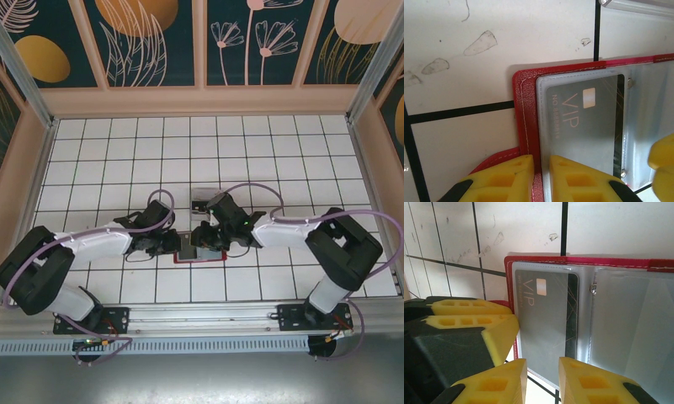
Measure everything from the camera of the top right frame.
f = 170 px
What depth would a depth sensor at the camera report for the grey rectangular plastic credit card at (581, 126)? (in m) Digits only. 0.098
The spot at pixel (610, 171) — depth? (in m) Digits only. 0.117
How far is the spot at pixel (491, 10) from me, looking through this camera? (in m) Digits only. 0.072
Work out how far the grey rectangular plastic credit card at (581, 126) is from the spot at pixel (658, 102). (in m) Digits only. 0.073
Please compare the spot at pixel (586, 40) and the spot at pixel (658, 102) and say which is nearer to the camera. spot at pixel (586, 40)
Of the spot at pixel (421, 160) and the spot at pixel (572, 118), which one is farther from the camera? spot at pixel (572, 118)
